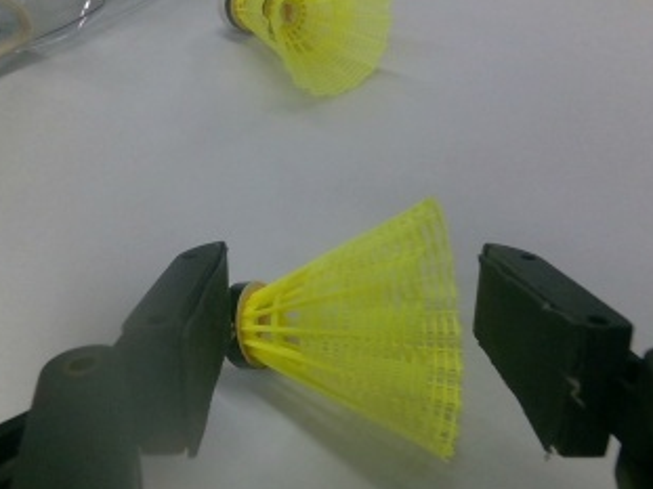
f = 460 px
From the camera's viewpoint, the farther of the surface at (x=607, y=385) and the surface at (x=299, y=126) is the surface at (x=299, y=126).
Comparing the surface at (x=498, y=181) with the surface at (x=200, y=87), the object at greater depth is the surface at (x=200, y=87).
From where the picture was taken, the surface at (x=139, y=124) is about 9 inches away.
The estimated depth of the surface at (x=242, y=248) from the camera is 7 inches.
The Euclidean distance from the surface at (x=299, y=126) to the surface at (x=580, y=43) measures 6 inches.
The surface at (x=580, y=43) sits 10 inches from the camera.
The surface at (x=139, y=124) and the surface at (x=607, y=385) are 9 inches apart.
